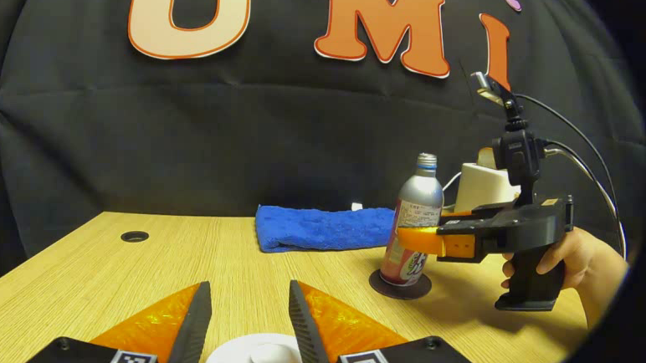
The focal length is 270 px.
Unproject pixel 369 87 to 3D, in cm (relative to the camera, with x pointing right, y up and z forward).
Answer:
(11.5, 23.4, 56.7)

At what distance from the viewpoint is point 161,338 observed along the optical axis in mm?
75

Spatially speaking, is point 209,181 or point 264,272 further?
point 209,181

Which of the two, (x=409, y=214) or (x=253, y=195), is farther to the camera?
(x=253, y=195)

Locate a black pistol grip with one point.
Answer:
(533, 283)

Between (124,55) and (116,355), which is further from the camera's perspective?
(124,55)

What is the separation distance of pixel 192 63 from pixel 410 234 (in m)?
0.510

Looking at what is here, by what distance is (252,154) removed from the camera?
538 mm

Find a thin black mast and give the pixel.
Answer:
[516, 149]

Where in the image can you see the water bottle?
(418, 195)

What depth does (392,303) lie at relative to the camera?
308mm

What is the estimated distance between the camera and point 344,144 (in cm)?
59.2

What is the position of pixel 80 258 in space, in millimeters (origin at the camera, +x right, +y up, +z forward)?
(-368, -149, 277)

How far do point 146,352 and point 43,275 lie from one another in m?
0.357

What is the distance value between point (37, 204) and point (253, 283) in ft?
1.834

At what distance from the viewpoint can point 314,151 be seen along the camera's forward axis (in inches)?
22.72

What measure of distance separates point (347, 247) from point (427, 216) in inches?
7.37

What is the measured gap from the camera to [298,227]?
1.576 ft

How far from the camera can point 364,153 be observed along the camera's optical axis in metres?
0.613

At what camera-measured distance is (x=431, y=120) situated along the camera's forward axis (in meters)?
0.610
